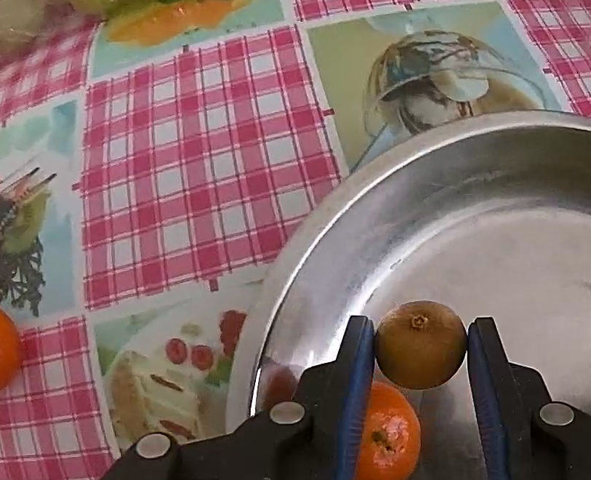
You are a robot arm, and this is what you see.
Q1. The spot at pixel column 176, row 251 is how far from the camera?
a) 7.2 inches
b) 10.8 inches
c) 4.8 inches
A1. a)

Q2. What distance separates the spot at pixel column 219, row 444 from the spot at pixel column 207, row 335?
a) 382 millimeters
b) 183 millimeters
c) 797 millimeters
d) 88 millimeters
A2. d)

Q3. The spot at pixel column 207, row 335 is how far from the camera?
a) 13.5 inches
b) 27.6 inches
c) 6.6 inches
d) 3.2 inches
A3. c)

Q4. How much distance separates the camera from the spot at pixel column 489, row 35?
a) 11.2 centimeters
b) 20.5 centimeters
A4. b)

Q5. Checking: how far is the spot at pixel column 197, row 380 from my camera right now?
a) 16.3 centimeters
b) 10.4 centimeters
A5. a)

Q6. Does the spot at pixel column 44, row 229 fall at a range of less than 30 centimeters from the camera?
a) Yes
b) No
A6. a)

